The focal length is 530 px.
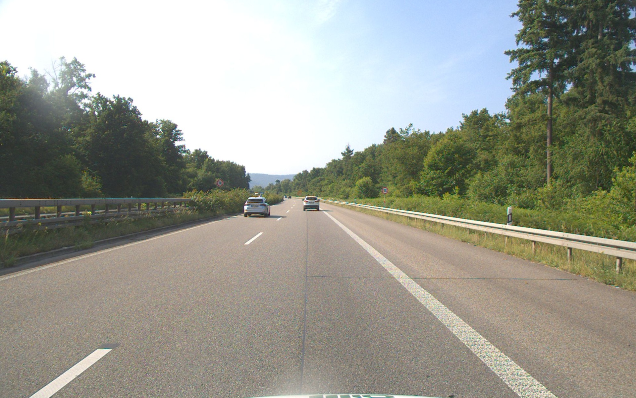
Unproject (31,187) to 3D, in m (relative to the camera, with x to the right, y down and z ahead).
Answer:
(-32.47, -0.90, 59.55)

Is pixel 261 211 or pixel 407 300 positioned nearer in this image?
pixel 407 300

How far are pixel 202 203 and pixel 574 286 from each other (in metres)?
28.4

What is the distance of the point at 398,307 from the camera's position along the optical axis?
7596 mm

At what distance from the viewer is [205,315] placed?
22.9 ft

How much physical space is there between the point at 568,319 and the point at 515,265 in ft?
18.8

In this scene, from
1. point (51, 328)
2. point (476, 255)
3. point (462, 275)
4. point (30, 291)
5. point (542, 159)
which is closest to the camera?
point (51, 328)

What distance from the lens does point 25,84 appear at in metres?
59.9

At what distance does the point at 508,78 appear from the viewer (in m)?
55.0

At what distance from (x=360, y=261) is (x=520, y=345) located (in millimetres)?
7359

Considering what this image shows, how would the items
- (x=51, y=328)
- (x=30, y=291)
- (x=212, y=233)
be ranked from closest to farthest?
(x=51, y=328), (x=30, y=291), (x=212, y=233)

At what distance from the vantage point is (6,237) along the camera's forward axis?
12350 millimetres

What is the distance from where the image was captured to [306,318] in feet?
22.3

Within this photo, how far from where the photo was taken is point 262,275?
10473mm

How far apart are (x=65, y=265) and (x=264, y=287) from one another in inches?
208

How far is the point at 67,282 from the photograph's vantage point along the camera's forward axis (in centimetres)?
956

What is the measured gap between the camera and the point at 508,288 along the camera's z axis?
934cm

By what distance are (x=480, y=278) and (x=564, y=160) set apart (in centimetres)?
4314

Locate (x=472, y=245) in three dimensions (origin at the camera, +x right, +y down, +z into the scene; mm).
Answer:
(4964, 1586, 17753)

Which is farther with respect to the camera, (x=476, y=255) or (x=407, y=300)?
(x=476, y=255)

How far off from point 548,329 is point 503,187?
58.7 meters

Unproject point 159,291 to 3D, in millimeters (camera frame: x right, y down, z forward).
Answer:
(-2670, 1487, 8742)
